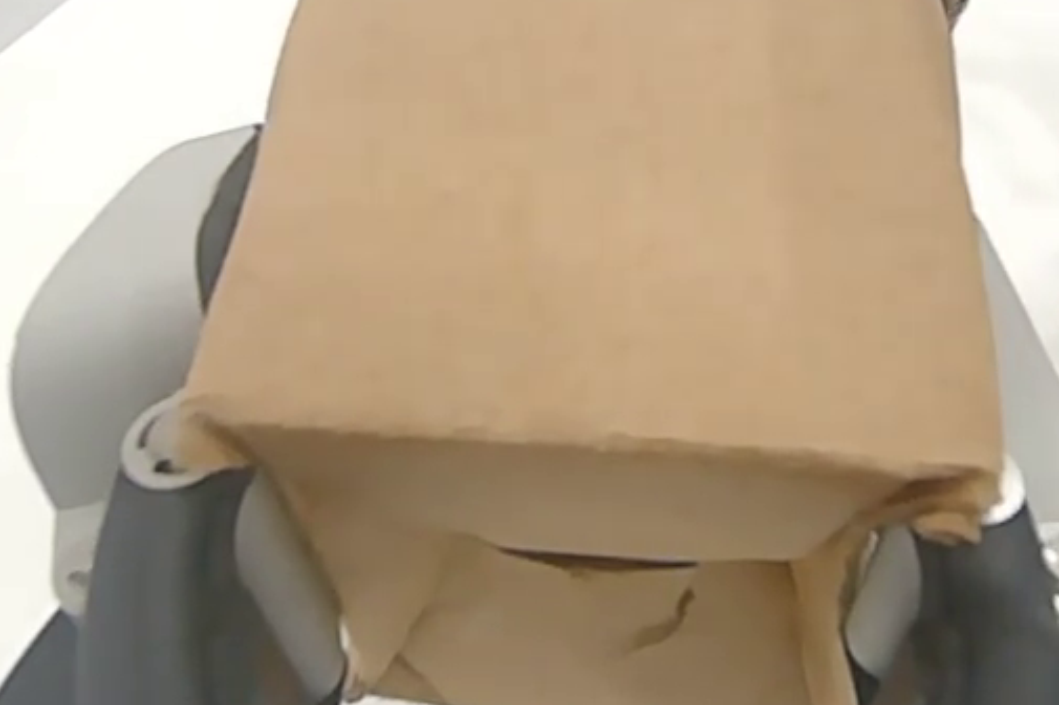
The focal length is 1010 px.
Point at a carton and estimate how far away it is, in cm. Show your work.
Pixel: (600, 206)
Endpoints: (239, 212), (997, 354)
Span in pixels = sqrt((997 - 239)^2 + (354 - 212)^2) = 771 px
True span: about 7.4 cm
Distance from the camera = focal length * true span / span in pixels = 1010 * 7.4 / 771 = 9.7 cm
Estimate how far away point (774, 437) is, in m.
0.087
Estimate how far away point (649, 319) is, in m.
0.094
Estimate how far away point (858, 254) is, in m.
0.098
